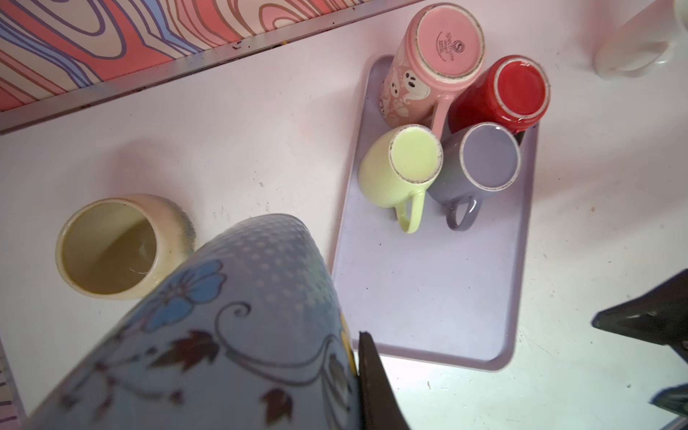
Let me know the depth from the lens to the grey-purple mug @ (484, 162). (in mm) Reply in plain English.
In camera coordinates, the grey-purple mug @ (484, 162) has a depth of 267 mm.
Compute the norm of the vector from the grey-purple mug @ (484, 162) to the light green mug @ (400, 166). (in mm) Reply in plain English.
The distance of the grey-purple mug @ (484, 162) from the light green mug @ (400, 166) is about 105 mm.
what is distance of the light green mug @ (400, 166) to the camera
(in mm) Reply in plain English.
The camera is separated from the light green mug @ (400, 166) by 238 mm.
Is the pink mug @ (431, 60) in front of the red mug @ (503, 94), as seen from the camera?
yes
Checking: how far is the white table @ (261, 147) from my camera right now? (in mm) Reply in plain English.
Relative to the camera, the white table @ (261, 147) sits at a depth of 332 mm.
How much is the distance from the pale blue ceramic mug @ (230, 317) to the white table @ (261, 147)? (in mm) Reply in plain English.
In the real scene, the pale blue ceramic mug @ (230, 317) and the white table @ (261, 147) are separated by 306 mm, point to point.
